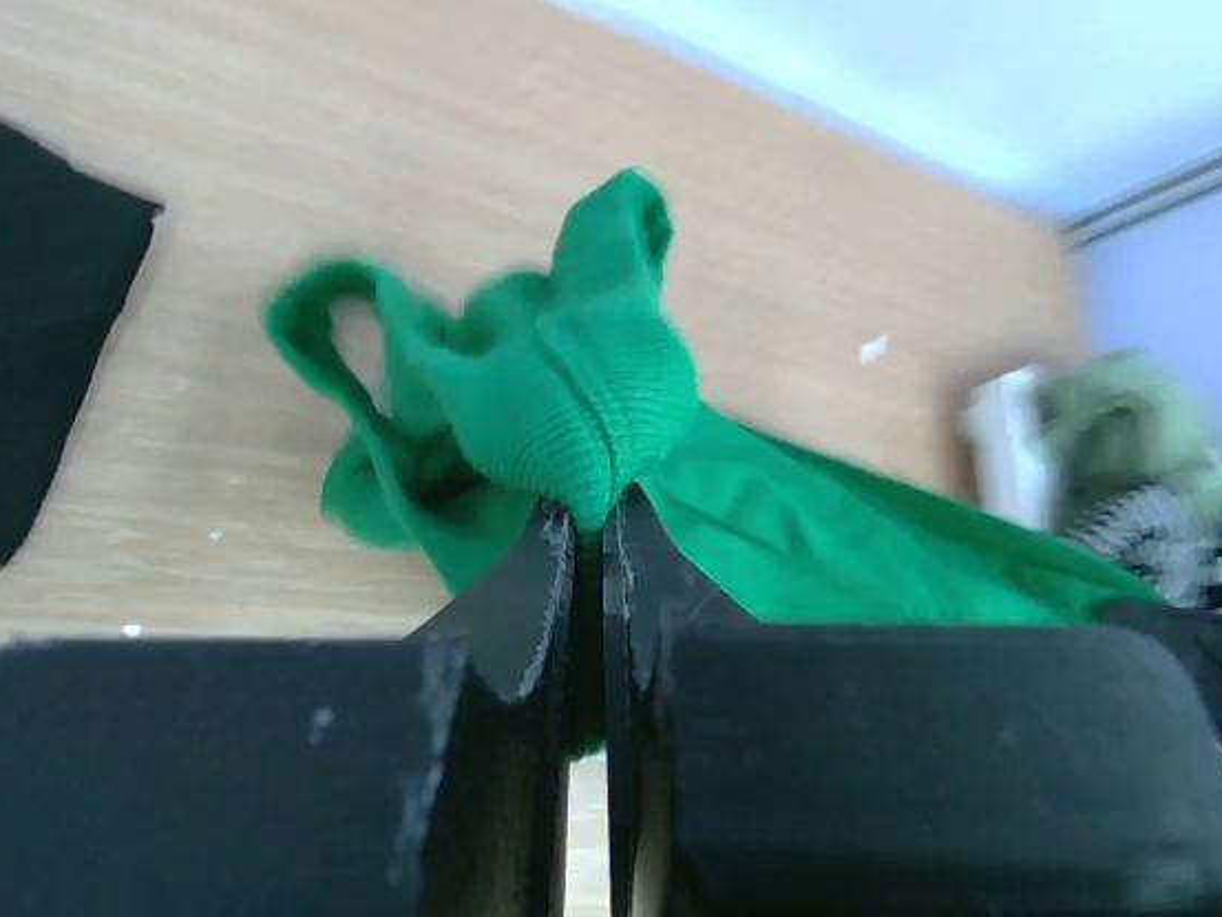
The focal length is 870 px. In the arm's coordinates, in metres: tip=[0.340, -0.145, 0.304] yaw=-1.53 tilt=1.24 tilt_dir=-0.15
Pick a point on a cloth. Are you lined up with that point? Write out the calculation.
Cloth: at (27, 248)
Where the gripper would land if it went straight down: (279, 607)
Gap right in the image ≈ -0.121 m
Gap up in the image ≈ 0.140 m
Image right, in the arm's axes = (cos(yaw), sin(yaw)) = (cos(-1.53), sin(-1.53)) = (0.041, -0.999)
Image up, in the arm's axes = (-sin(yaw), cos(yaw)) = (0.999, 0.041)
Move = gap right × image right + gap up × image up = -0.121 × (0.041, -0.999) + 0.140 × (0.999, 0.041) = (0.135, 0.127) m
Goal = tip + move = (0.340, -0.145) + (0.135, 0.127) = (0.475, -0.018) m
Distance to move = √(0.135² + 0.127²) = 0.185 m
Lined up (within 0.02 m)? 0.185 ≥ 0.02, so no
